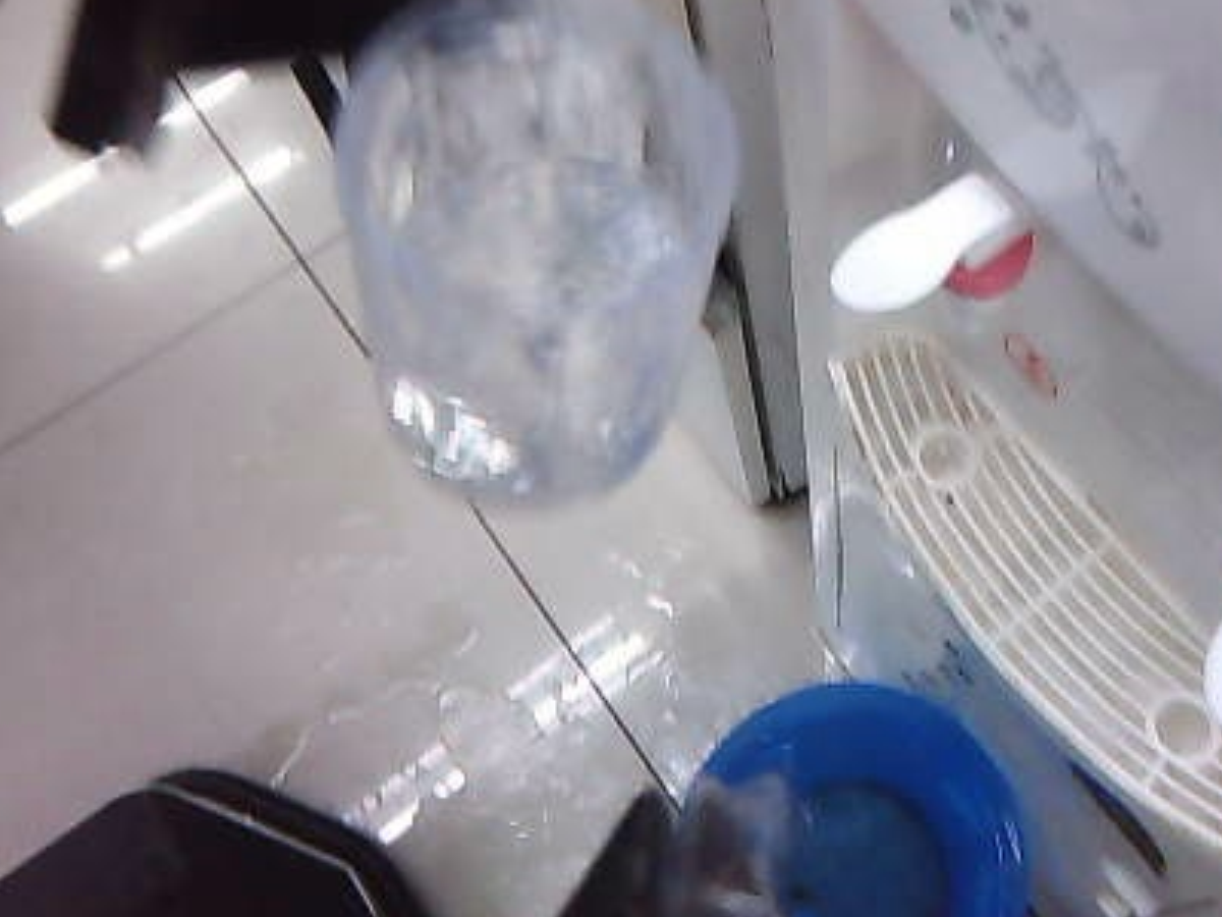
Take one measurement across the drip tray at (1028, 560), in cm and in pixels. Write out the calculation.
Physical size ≈ 6.1 cm
Edge pixels: (1010, 679), (1136, 564)
Size in pixels = √((1136 - 1010)² + (679 - 564)²) = 171 px
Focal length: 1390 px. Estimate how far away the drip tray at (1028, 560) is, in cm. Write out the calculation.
Depth = focal length · physical size / size in pixels = 1390 · 6.1 / 171 = 49.6 cm
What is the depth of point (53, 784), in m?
1.034
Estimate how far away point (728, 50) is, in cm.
57.1
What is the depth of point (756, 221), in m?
0.702
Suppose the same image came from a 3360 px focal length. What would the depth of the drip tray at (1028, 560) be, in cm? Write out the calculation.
Depth = focal length · physical size / size in pixels = 3360 · 6.1 / 171 = 119.9 cm
